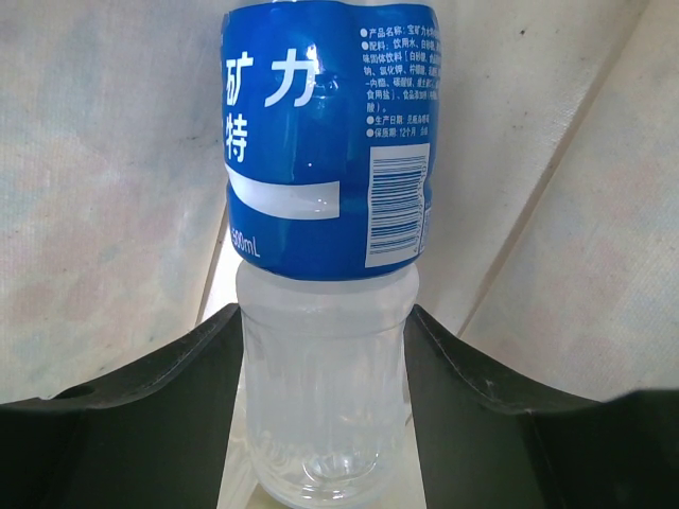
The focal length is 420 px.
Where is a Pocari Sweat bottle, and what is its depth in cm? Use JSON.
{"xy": [331, 82], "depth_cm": 9.0}
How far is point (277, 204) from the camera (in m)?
0.10
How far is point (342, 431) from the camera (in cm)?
14.4
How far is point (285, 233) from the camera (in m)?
0.10
